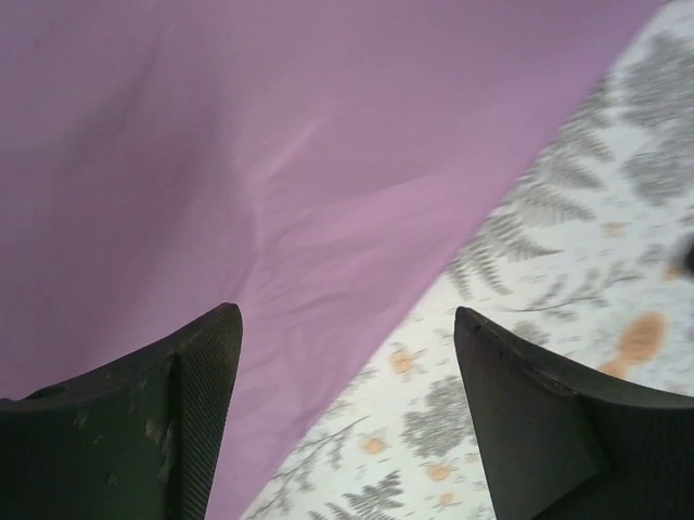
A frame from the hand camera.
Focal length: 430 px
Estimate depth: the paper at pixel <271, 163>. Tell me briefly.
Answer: Estimated at 21.8 cm.
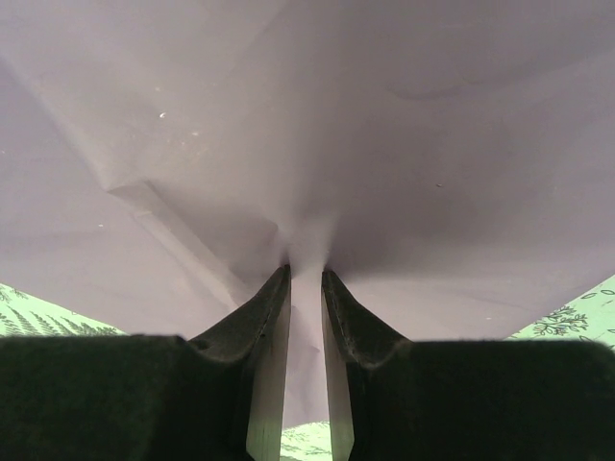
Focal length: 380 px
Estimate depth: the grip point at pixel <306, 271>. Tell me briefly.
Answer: Estimated at 14.9 cm.
